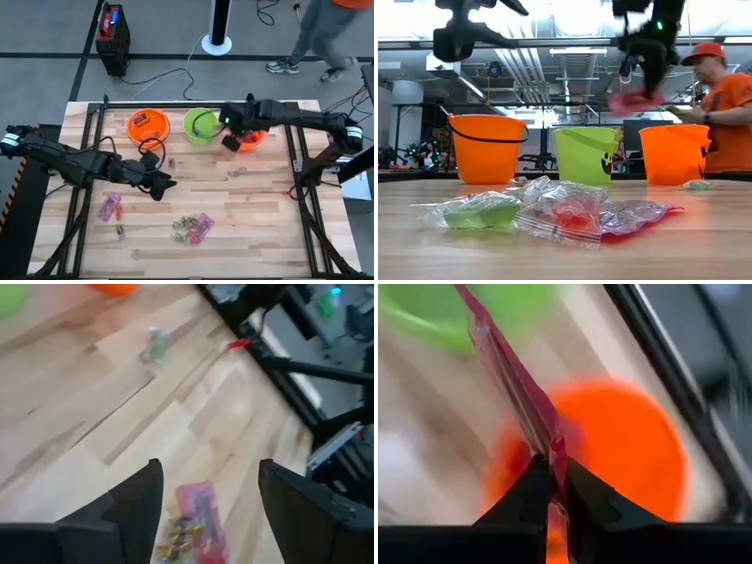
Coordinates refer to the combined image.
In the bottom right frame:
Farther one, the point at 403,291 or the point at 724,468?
The point at 724,468.
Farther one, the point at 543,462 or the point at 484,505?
The point at 484,505.
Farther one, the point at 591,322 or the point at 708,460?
The point at 708,460.
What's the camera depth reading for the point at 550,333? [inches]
11.7 in.
